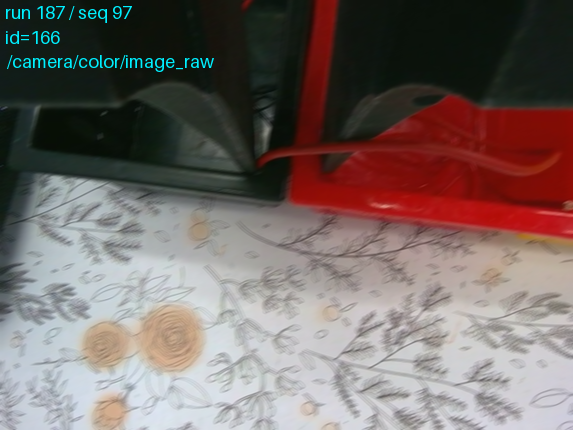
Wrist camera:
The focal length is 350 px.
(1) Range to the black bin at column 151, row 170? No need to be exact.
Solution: approximately 0.15 m
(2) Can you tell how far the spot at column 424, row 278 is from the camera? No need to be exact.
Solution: approximately 0.21 m
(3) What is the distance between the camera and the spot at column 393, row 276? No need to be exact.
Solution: approximately 0.21 m
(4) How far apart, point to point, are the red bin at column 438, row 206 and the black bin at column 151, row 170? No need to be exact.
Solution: approximately 0.12 m
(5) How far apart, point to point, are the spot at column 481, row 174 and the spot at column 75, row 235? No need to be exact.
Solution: approximately 0.25 m
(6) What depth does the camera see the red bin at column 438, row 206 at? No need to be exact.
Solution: approximately 0.14 m
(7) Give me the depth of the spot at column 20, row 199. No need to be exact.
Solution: approximately 0.23 m
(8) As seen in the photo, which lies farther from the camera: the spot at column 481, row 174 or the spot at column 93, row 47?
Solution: the spot at column 481, row 174
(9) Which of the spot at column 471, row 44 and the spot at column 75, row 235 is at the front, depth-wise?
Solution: the spot at column 471, row 44
